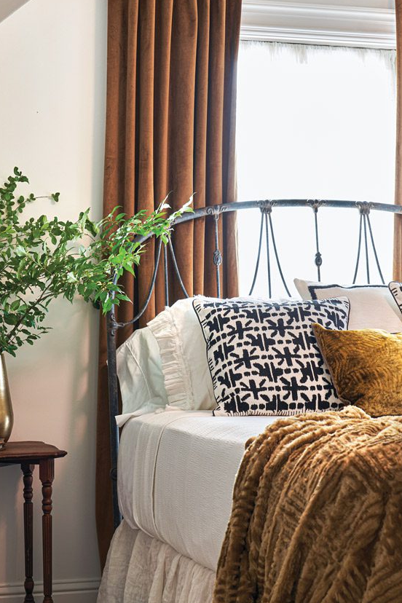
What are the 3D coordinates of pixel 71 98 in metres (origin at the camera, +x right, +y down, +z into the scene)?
(-0.47, -0.74, 3.30)

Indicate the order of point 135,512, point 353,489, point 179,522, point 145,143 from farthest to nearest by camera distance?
1. point 145,143
2. point 135,512
3. point 179,522
4. point 353,489

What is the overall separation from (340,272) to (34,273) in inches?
51.0

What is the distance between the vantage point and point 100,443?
3.22 meters

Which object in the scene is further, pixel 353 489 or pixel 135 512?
pixel 135 512

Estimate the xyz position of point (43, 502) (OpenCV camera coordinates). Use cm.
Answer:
(-49, 63, 286)

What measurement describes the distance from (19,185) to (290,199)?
1.02 meters

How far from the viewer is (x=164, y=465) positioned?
8.40 ft

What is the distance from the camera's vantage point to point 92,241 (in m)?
3.29

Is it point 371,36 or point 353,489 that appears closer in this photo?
point 353,489

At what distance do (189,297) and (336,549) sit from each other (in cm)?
182

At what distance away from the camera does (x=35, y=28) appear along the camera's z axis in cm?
328

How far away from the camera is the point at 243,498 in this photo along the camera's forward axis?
1.85 meters

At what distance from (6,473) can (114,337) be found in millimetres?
599

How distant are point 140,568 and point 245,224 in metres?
1.40

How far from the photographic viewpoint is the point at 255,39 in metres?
3.58

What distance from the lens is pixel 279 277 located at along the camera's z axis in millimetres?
3537

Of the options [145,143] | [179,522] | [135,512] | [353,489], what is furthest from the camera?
[145,143]

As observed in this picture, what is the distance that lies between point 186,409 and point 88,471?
60 cm

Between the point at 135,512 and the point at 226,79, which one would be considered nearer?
the point at 135,512

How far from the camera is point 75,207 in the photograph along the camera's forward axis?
129 inches

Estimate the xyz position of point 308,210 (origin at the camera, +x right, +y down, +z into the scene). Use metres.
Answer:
(0.43, -0.36, 3.60)

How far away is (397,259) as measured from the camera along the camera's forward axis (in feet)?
11.7
